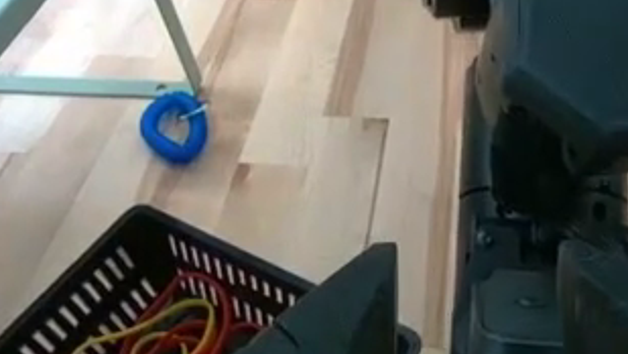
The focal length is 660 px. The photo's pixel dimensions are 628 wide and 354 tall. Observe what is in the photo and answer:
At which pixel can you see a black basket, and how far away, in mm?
[153, 328], 333 mm

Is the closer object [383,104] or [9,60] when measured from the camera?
[383,104]

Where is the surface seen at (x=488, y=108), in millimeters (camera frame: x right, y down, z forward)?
(49, -19, 177)

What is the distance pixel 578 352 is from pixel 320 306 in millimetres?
40

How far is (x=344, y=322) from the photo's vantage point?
0.076 m

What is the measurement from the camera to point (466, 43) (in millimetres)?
459

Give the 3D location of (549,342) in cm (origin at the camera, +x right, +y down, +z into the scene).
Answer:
(4.9, 3.5, 13.2)

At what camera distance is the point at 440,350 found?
31.4cm

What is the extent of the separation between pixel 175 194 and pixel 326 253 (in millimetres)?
102

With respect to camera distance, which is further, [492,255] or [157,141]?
[157,141]

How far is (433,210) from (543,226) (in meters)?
0.186

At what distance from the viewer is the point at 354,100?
437 millimetres

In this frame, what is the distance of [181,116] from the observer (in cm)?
44.3

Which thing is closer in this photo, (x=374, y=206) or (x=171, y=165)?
(x=374, y=206)

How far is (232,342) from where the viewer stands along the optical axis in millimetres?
323

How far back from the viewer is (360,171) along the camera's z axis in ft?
1.297

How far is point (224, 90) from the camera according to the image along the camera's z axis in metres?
0.461

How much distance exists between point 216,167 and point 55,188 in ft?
0.310
